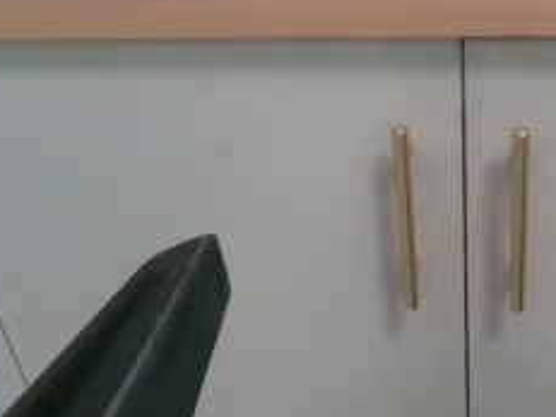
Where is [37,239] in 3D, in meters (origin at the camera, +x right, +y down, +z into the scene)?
(-0.186, 0.027, 0.692)

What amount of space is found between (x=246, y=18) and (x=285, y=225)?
0.160m

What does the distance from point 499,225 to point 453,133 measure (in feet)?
0.270

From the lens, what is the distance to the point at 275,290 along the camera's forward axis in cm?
66.0

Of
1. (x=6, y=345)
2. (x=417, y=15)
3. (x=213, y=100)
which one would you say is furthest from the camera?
(x=6, y=345)

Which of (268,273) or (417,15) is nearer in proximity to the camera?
(417,15)

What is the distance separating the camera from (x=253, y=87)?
0.574 meters

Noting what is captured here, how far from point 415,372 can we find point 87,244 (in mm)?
287

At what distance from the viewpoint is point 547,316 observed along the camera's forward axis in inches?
24.00

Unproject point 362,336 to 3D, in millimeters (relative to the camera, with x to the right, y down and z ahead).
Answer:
(71, 107, 664)

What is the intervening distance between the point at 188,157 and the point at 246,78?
0.082 m

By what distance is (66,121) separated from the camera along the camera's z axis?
0.628 meters

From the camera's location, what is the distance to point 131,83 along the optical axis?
0.598 m

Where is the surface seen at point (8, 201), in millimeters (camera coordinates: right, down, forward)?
(-202, -3, 678)

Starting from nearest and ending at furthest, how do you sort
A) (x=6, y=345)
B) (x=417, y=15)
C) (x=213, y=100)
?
(x=417, y=15), (x=213, y=100), (x=6, y=345)

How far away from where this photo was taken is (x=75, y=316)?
724 millimetres

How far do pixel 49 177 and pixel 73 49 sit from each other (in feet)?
0.361

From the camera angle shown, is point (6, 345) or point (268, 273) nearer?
point (268, 273)

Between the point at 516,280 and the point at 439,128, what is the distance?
4.93 inches

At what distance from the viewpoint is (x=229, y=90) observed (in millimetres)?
581

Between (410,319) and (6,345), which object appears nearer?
(410,319)

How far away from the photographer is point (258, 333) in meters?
0.688

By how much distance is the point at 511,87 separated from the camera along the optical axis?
524 mm
